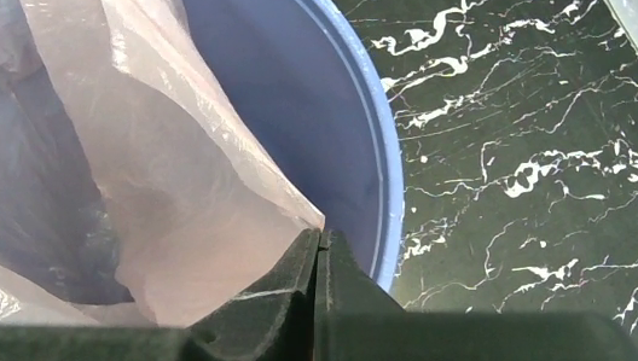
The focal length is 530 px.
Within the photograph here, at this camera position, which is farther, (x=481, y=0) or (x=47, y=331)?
(x=481, y=0)

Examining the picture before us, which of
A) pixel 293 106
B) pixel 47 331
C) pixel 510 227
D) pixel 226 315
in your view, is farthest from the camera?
pixel 510 227

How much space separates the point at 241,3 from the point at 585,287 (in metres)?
0.408

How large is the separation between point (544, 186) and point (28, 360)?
512mm

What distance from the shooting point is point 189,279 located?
0.208 meters

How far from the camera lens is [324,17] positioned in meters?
0.215

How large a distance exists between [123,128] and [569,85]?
45.9 centimetres

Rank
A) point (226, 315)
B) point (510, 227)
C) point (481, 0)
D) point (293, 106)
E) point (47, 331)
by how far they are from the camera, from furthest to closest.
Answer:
point (481, 0) → point (510, 227) → point (293, 106) → point (226, 315) → point (47, 331)

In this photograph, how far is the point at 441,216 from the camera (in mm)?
480

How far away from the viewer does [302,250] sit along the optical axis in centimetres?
12.1

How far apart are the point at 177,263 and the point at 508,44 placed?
0.427m

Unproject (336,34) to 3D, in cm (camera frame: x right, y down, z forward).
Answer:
(0.7, -6.0, 21.4)

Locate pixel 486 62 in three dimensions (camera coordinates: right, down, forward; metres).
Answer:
(0.166, -0.117, 0.508)

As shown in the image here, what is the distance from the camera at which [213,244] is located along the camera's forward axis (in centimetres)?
19.8

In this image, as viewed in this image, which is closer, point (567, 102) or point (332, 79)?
point (332, 79)

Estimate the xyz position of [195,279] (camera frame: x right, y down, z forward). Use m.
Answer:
(-0.048, 0.039, 0.207)

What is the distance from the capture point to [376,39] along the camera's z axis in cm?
50.7

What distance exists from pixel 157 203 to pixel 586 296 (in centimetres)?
42.6

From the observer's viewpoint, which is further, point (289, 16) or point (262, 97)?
point (262, 97)

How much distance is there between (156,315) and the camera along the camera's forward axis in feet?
0.690

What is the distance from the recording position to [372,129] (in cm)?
21.4

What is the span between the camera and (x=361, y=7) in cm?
51.2

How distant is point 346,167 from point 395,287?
0.799ft
